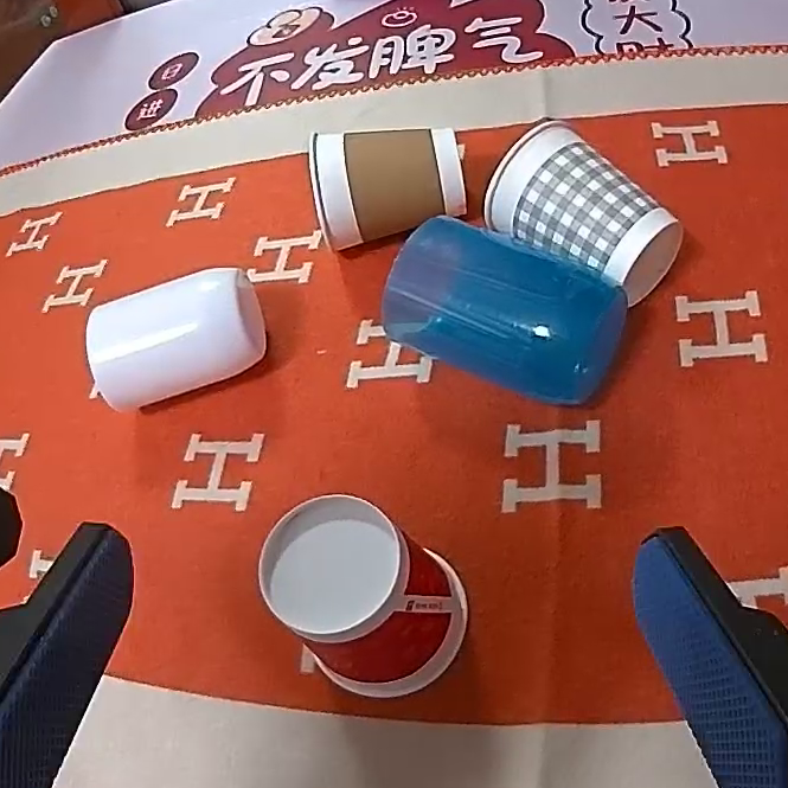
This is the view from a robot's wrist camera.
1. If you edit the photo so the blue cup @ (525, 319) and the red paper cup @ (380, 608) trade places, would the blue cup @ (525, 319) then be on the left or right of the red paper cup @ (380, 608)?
left
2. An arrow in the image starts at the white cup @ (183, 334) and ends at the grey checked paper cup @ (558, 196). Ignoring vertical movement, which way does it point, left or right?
right
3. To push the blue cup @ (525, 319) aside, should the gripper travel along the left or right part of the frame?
right
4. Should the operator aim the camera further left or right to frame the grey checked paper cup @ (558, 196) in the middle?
right
